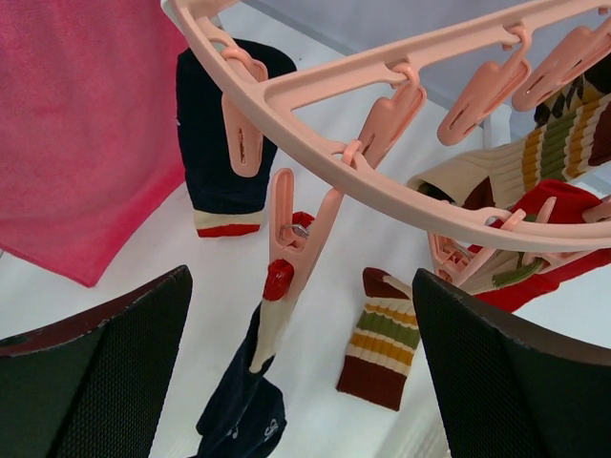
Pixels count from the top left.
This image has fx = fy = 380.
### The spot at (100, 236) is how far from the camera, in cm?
43.1 cm.

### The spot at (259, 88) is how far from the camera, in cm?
13.2 cm.

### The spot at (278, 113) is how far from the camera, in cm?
13.6 cm.

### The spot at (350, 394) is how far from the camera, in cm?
41.0 cm.

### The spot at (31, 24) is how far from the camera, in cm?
24.1 cm.

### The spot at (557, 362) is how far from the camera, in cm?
6.2 cm.

